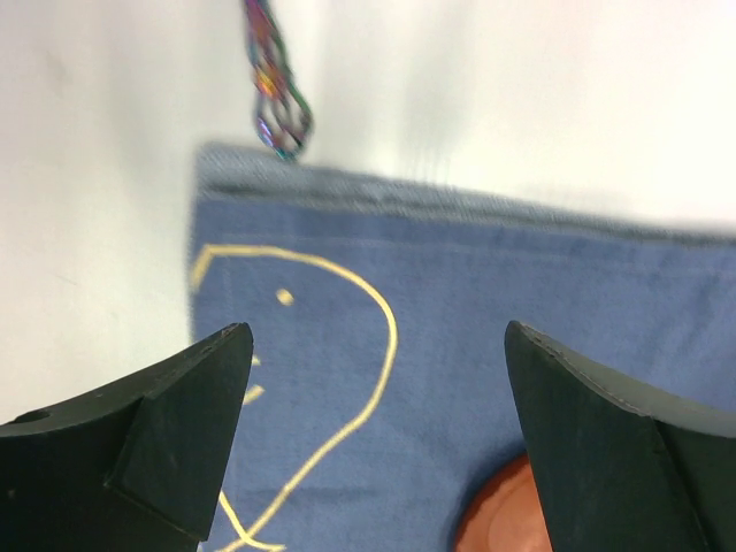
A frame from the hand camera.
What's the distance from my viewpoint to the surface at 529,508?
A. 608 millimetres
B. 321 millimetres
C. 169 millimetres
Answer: B. 321 millimetres
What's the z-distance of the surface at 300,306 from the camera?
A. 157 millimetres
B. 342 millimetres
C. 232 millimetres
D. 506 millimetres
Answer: C. 232 millimetres
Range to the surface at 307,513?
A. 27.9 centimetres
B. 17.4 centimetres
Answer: A. 27.9 centimetres
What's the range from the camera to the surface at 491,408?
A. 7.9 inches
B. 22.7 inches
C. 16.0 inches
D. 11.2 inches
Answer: D. 11.2 inches
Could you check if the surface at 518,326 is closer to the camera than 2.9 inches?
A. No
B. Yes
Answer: A. No
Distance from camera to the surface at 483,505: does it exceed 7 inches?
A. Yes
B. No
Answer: A. Yes
